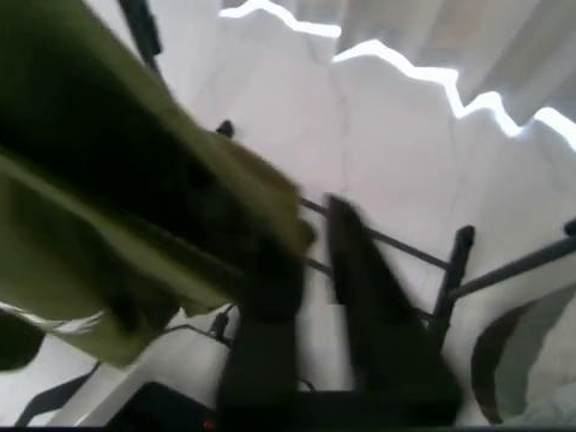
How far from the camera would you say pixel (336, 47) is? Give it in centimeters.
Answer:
123.2 centimetres.
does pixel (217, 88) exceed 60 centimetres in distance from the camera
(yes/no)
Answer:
Yes.
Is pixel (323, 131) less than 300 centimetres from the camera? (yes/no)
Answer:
Yes.
